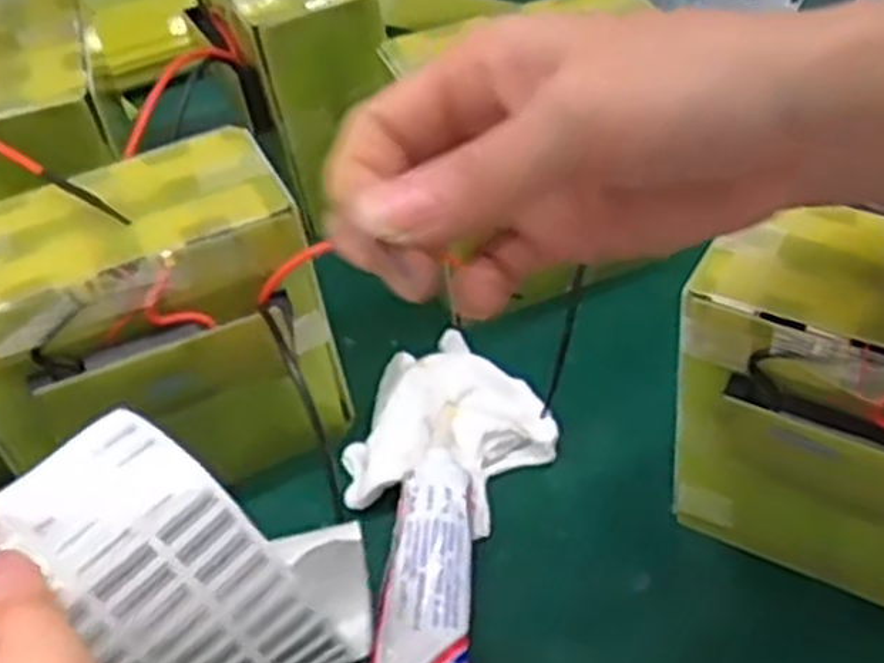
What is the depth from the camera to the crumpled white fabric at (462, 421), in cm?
47.2
